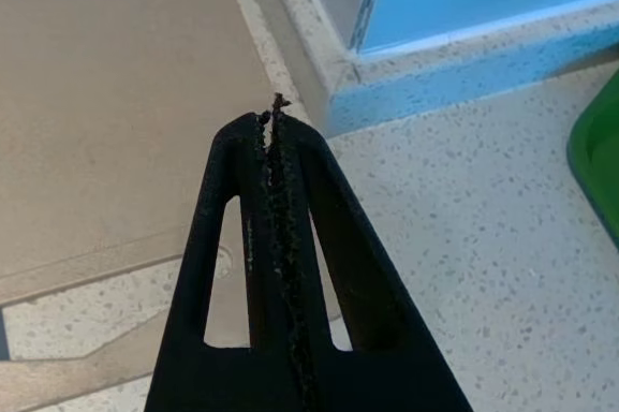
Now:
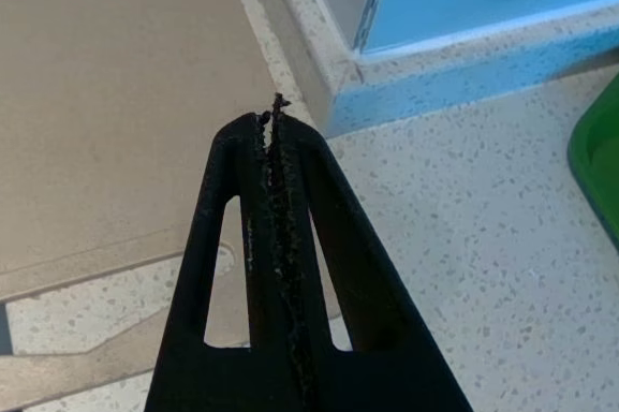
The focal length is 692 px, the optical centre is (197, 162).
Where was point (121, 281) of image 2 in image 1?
[118, 285]
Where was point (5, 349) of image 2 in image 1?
[2, 354]
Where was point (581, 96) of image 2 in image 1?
[581, 93]
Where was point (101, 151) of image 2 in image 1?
[97, 154]
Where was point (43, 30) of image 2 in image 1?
[38, 32]
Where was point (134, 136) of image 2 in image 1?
[130, 139]
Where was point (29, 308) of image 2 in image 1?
[26, 313]
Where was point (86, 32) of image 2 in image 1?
[81, 34]
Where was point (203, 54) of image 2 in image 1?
[199, 54]
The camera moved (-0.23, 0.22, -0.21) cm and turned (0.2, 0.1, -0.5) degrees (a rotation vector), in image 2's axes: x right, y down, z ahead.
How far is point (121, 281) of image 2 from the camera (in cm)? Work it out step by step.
Same point in image 1: (118, 285)
Lens distortion: small
Without the rotation = (118, 285) rotated by (-0.2, -0.1, 0.5) degrees = (116, 287)
Shift in y = 287 - 281 = 6 px, too small to triangulate
Depth by eye ≈ 31.7 cm
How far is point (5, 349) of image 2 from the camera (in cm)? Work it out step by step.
Same point in image 1: (2, 354)
Lens distortion: small
Without the rotation = (2, 354) rotated by (-0.2, -0.1, 0.5) degrees = (-1, 355)
Shift in x = -1 - 5 = -6 px, too small to triangulate
Depth by eye ≈ 30.3 cm
